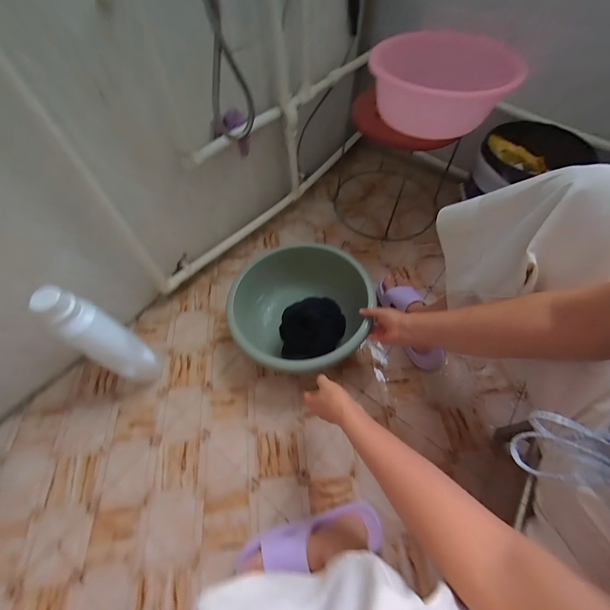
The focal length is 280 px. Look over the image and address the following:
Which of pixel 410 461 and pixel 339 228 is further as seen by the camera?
pixel 339 228

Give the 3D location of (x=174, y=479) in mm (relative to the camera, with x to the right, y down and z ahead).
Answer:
(-270, 361, 576)

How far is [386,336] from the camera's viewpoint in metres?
0.54

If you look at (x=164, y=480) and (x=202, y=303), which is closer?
(x=164, y=480)

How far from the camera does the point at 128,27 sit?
1.392 ft

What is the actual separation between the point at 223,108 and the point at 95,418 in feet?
2.50

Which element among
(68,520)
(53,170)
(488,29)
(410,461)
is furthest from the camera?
(488,29)

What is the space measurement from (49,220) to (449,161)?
1134 mm

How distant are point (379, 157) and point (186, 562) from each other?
128.8 centimetres

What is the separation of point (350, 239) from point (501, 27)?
671mm

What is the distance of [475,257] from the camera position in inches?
19.14

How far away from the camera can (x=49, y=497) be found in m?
0.56

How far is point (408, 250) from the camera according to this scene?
884mm

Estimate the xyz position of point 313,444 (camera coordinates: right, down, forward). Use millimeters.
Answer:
(19, 307, 608)

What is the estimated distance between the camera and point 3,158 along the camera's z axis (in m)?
0.43

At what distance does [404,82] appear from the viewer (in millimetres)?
569

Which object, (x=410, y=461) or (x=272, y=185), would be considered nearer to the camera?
(x=410, y=461)

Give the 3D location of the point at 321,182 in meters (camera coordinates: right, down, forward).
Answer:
(0.062, -0.454, 1.025)

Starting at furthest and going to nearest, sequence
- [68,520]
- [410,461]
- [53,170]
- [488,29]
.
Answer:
[488,29]
[68,520]
[53,170]
[410,461]

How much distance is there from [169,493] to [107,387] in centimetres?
28.4

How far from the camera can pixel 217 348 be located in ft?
2.36

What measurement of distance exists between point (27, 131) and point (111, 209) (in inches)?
5.88

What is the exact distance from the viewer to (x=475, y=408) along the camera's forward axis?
63.8 centimetres
